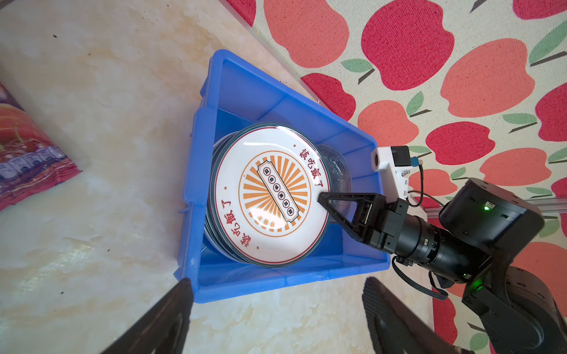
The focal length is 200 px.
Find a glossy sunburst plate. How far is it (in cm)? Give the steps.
Pixel: (266, 216)
Edges: (262, 265), (277, 125)
Apparent span = √((277 − 262)² + (265 − 125)²) = 141 px
Actual span ≈ 17.5 cm
Depth = focal length × actual span ÷ apparent span = 200 × 17.5 ÷ 141 = 24.8 cm
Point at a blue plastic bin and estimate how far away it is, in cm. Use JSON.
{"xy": [245, 97], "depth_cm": 29.0}
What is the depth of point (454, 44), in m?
0.371
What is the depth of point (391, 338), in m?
0.075
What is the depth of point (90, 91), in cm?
22.3
